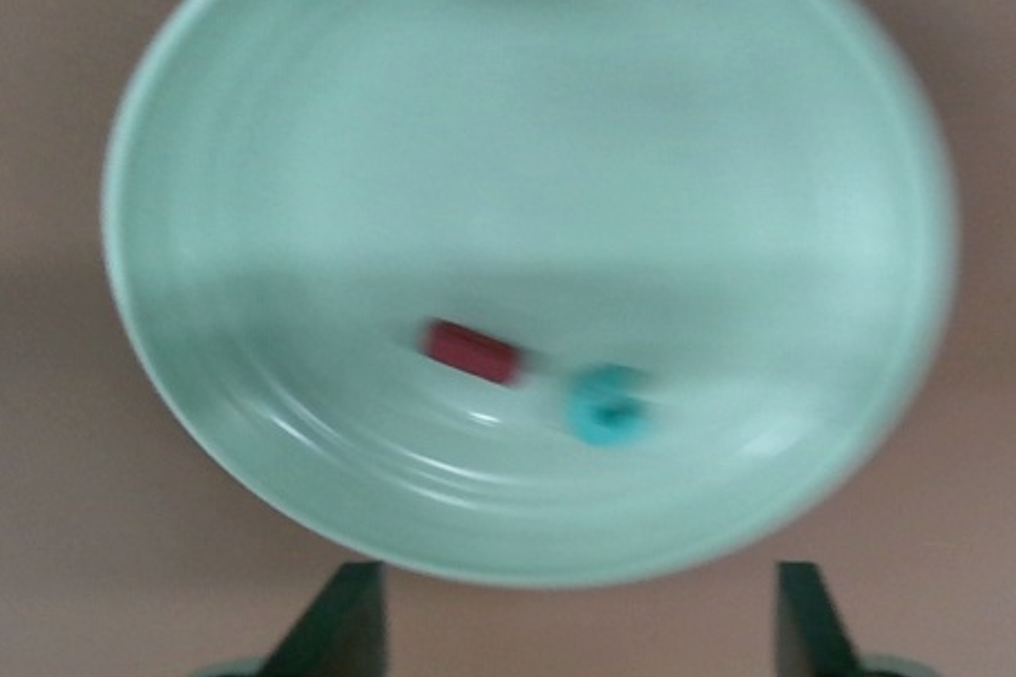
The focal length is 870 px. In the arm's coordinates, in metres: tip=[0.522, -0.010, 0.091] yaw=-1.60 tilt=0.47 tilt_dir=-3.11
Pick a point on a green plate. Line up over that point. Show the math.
Green plate: at (554, 112)
Going straight down, the gripper lands at: (584, 318)
Offset right in the picture ≈ -0.005 m
Offset up in the picture ≈ 0.060 m
Picture right, in the arm's axes = (cos(yaw), sin(yaw)) = (cos(-1.60), sin(-1.60)) = (-0.029, -1.000)
Picture up, in the arm's axes = (-sin(yaw), cos(yaw)) = (1.000, -0.029)
Move = offset right * picture right + offset up * picture up = -0.005 * (-0.029, -1.000) + 0.060 * (1.000, -0.029) = (0.060, 0.003) m
Goal = tip + move = (0.522, -0.010) + (0.060, 0.003) = (0.582, -0.007) m
Distance to move = sqrt(0.060^2 + 0.003^2) = 0.060 m
Lined up before moving (within 0.02 m)? 0.060 >= 0.02, so no
